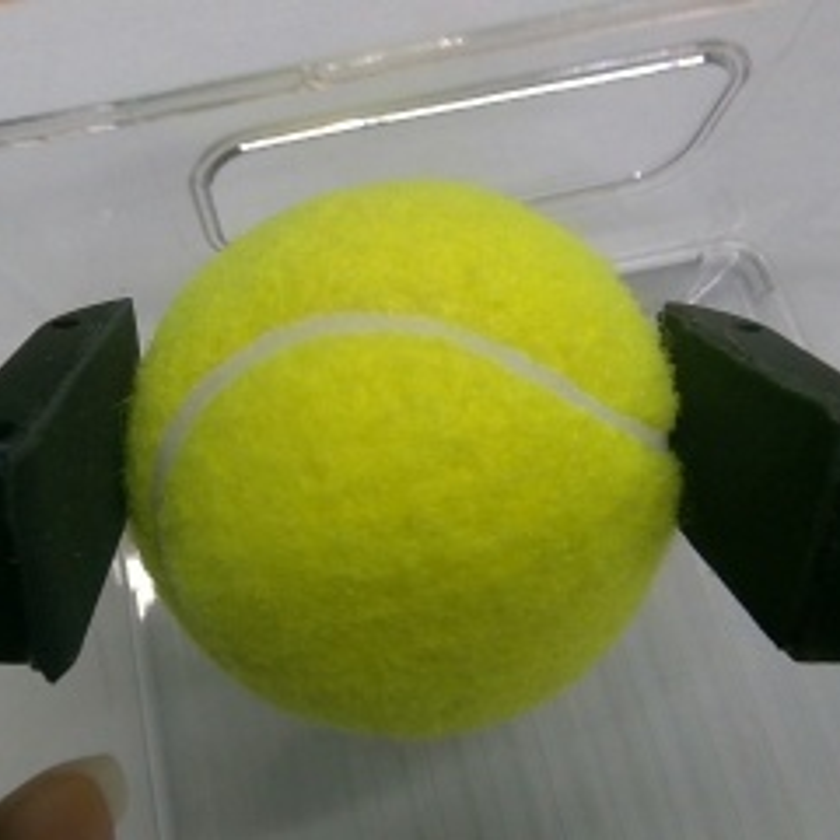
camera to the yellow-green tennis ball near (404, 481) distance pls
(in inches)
The yellow-green tennis ball near (404, 481) sits about 3 inches away.

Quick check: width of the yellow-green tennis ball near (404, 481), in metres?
Something like 0.07 metres.

